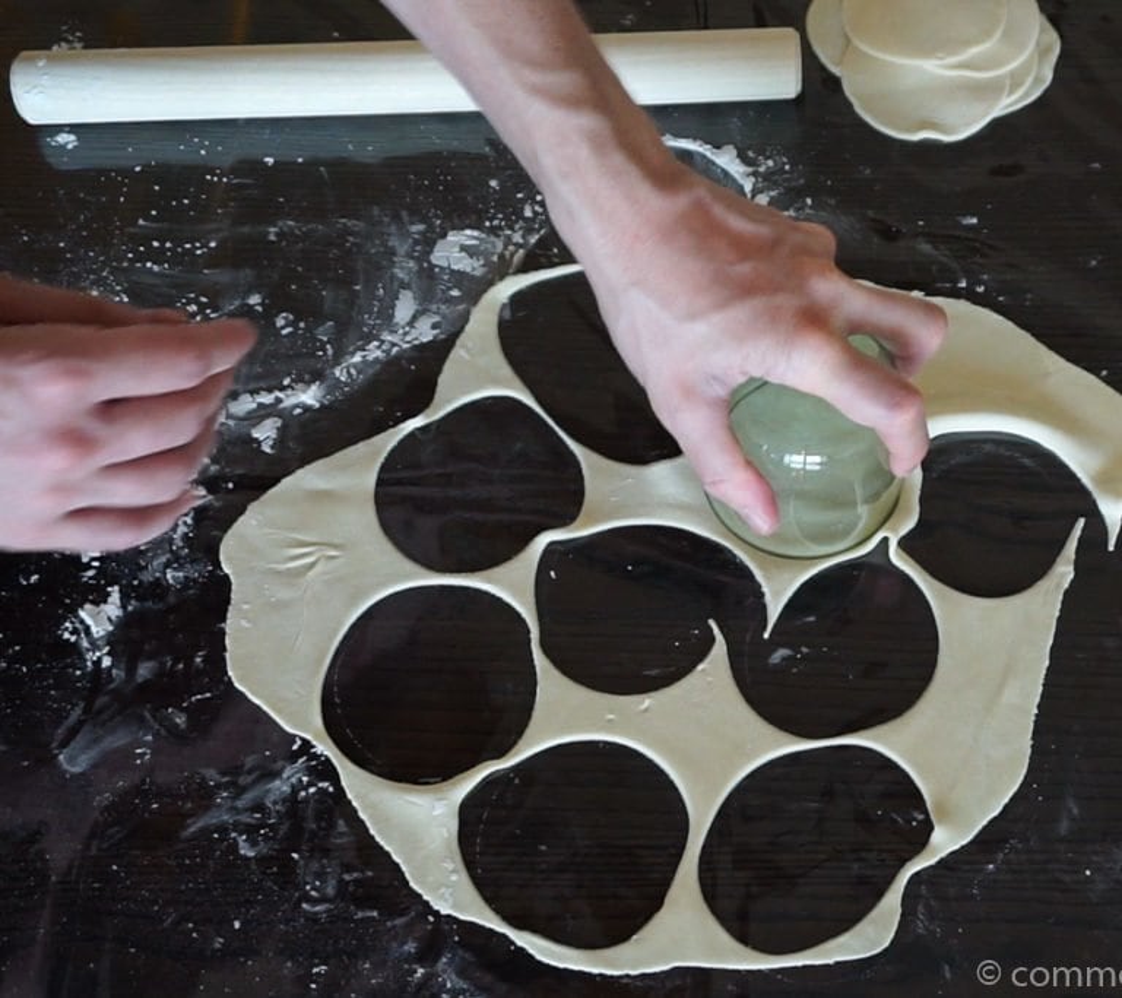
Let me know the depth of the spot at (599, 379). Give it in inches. 35.7 inches.
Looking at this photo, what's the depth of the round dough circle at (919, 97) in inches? 37.8 inches.
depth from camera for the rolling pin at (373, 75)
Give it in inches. 37.5 inches.
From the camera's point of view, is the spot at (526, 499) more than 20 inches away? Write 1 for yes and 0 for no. 1
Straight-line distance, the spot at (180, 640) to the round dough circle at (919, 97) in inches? 16.3 inches.
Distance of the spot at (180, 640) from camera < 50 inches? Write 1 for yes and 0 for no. 1
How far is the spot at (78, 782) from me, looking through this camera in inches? 33.1 inches.
